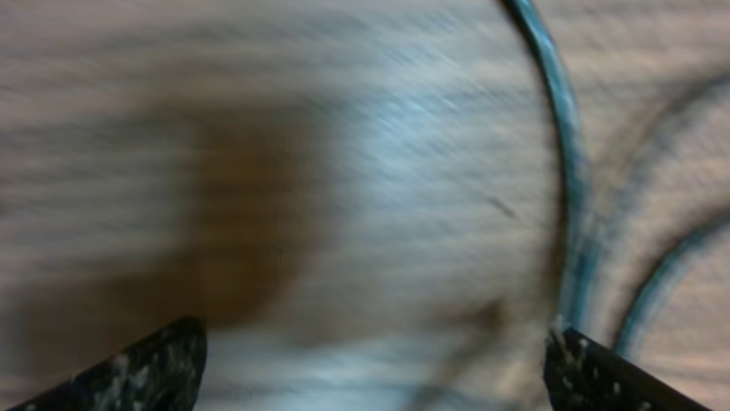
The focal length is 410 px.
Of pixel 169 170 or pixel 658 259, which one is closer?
pixel 169 170

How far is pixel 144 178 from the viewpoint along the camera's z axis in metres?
0.093

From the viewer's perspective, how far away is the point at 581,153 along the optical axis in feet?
0.356

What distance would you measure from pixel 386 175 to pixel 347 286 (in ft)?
0.096

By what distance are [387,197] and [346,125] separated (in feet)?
0.066

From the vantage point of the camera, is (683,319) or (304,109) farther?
(683,319)

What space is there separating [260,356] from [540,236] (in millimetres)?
79

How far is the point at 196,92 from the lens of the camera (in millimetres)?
92

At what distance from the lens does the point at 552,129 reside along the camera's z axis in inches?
4.19

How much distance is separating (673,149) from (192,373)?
14.0cm

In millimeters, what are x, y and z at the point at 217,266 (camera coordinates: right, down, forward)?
(-35, 14, 98)

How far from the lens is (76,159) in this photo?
90mm

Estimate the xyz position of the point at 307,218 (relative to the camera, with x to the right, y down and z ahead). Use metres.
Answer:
(-0.014, 0.003, 0.099)

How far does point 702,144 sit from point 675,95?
0.017 meters

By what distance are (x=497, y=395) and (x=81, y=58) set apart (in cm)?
13.1

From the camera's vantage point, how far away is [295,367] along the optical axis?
0.339 ft

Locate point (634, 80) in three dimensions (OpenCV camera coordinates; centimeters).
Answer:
(7.4, -3.4, 10.8)

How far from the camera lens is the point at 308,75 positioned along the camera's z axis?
0.096m

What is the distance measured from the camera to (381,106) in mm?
99

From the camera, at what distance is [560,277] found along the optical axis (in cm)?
11.2

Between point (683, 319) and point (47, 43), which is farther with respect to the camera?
point (683, 319)
